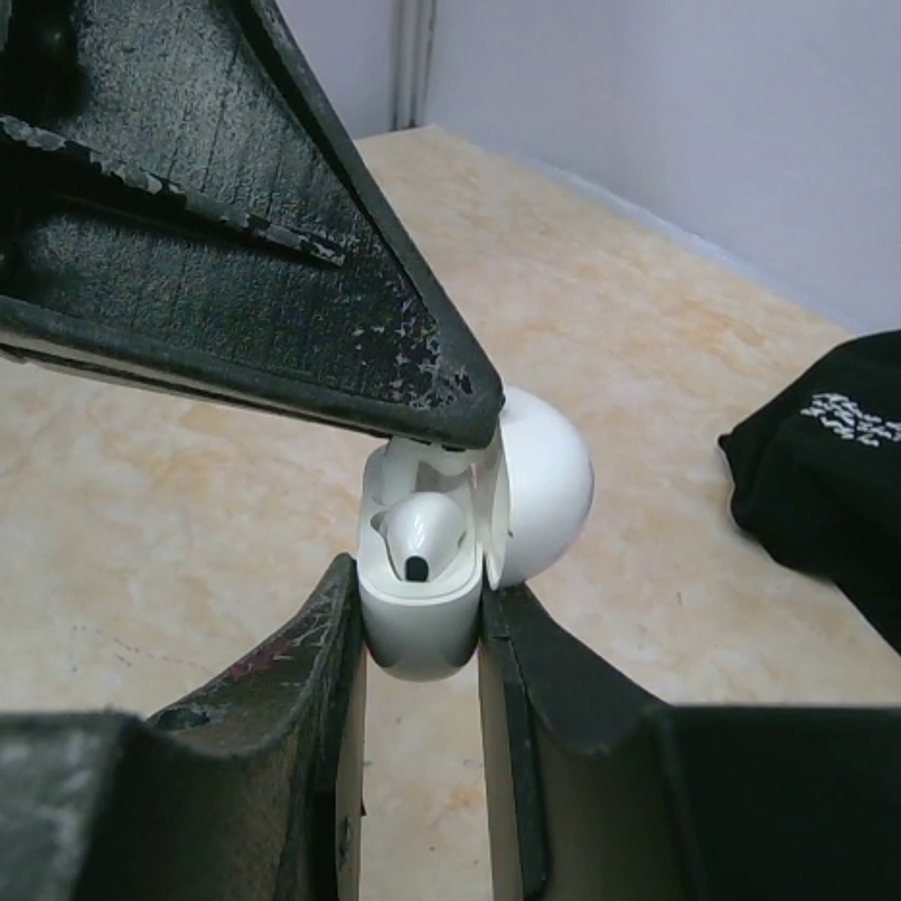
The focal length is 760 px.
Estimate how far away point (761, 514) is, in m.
0.39
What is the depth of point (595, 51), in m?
0.69
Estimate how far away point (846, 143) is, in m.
0.56
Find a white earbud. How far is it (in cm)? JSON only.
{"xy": [423, 529], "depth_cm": 12.0}
